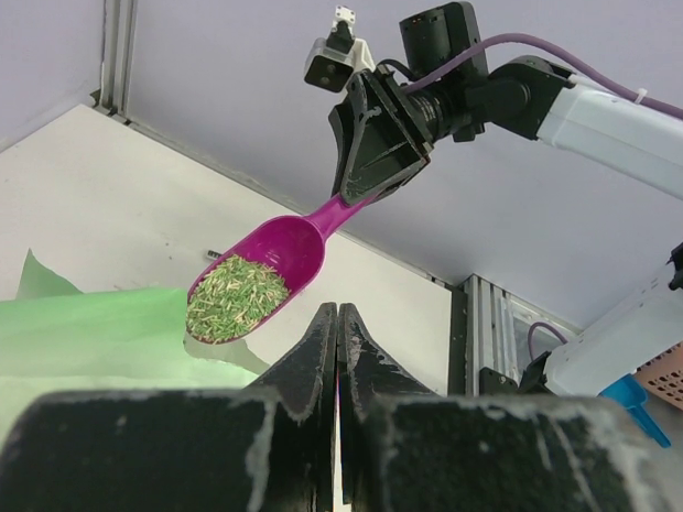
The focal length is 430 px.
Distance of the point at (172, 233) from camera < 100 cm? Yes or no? Yes
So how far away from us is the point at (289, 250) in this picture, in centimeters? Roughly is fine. The camera is 34 cm from the point at (289, 250).
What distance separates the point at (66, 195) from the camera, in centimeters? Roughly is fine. Maybe 56 cm.
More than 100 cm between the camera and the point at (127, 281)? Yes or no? No
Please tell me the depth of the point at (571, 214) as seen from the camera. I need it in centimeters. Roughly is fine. Depth: 72 cm.
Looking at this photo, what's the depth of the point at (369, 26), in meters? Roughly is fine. Close to 0.59 m.
